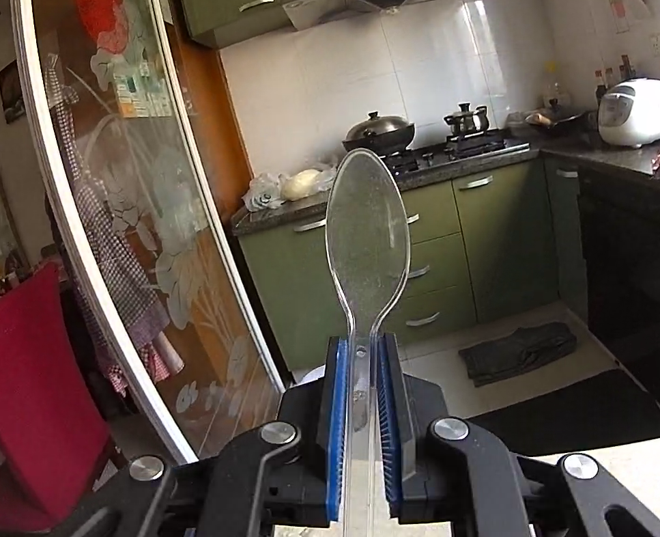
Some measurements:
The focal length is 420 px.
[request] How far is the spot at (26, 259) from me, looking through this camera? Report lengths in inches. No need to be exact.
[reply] around 94 inches
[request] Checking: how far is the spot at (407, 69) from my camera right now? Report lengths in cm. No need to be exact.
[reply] around 190 centimeters
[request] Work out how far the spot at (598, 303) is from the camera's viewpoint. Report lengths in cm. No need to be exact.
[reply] around 131 centimeters
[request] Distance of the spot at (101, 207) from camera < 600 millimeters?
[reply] nope
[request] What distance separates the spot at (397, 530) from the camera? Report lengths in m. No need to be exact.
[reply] around 0.34 meters
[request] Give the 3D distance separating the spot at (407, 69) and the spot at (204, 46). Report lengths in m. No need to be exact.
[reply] around 1.01 meters
